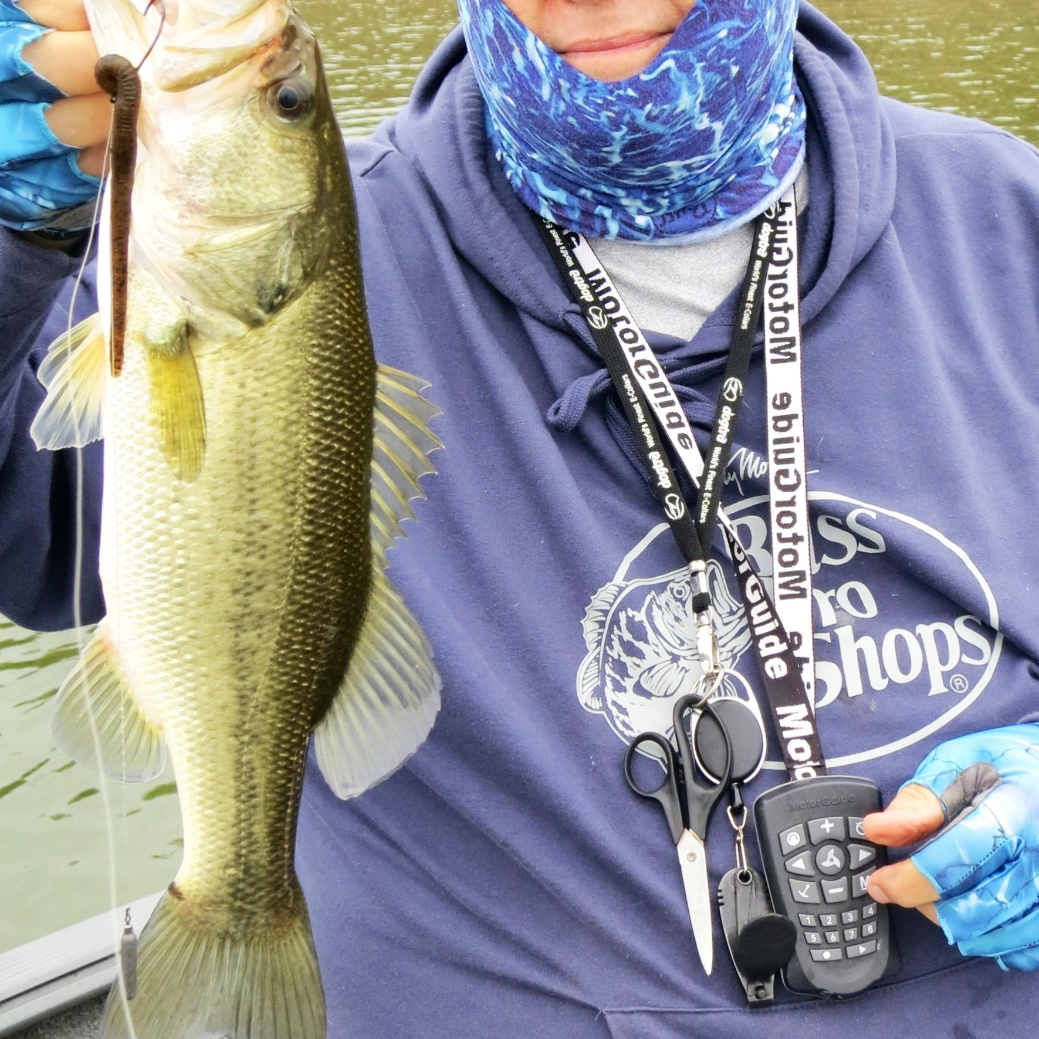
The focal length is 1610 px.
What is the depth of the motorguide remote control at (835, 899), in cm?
193.8
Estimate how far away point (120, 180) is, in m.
1.585
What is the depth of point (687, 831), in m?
1.948
